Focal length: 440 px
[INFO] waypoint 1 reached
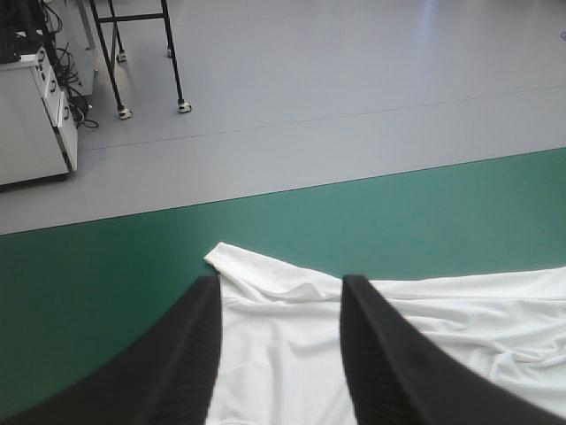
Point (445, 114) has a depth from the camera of 8 ft.
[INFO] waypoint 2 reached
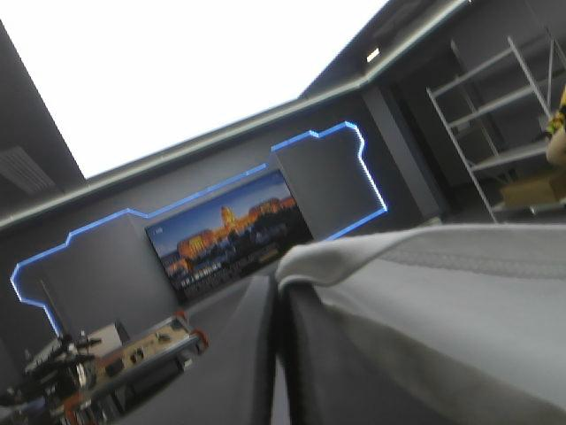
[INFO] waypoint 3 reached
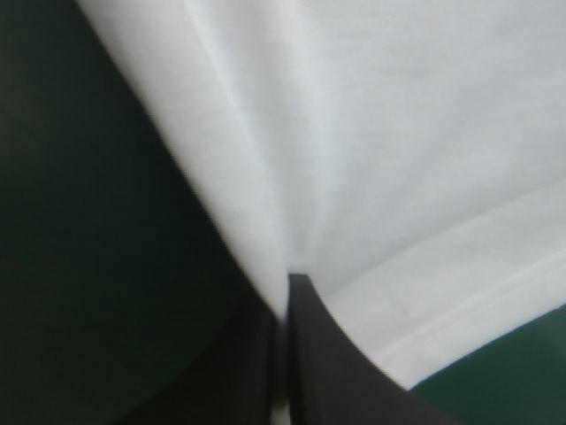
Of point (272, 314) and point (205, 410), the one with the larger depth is point (272, 314).
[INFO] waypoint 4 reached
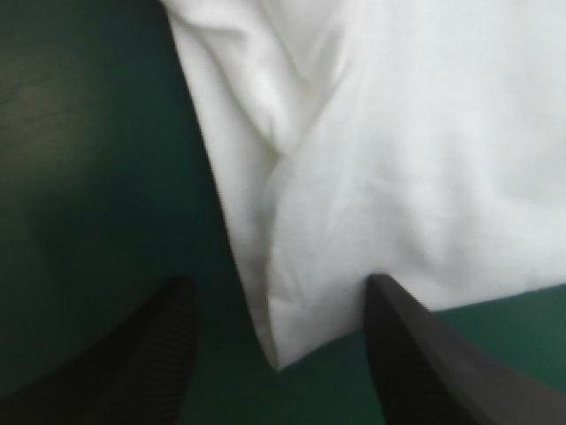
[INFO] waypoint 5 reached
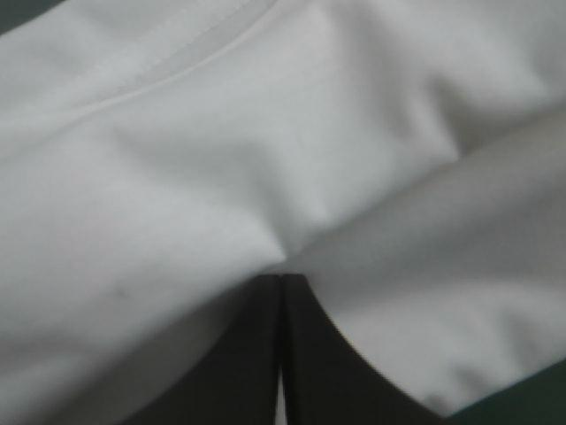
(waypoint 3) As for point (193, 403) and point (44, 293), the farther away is point (44, 293).
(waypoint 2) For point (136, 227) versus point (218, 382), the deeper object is point (136, 227).
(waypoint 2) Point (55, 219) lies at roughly 15 ft from the camera.
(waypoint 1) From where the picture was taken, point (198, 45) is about 11 ft away.
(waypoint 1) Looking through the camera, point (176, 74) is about 8 ft away.
